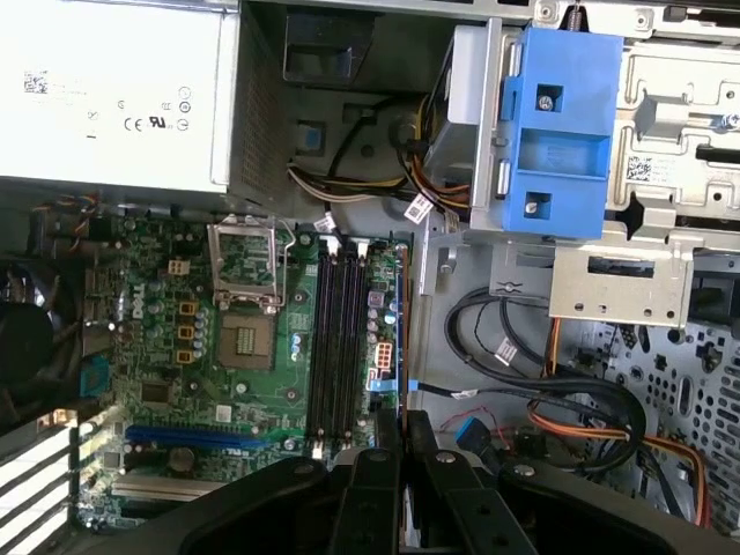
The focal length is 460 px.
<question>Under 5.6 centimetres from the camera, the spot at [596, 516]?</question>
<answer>no</answer>
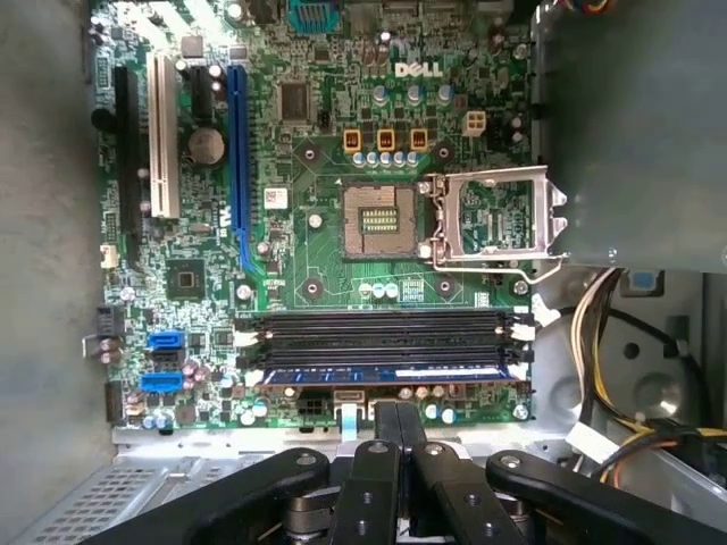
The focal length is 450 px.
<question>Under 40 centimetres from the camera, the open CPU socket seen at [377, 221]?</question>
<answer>yes</answer>
